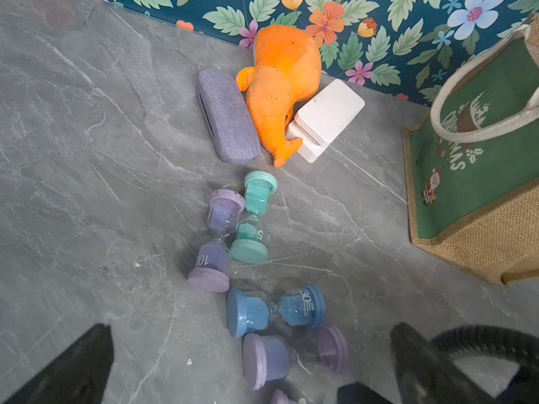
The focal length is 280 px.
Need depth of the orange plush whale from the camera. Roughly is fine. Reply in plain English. Somewhere near 42 centimeters.
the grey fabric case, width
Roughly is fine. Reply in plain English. roughly 6 centimeters
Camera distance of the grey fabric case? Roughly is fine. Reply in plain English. Its depth is about 38 centimeters.
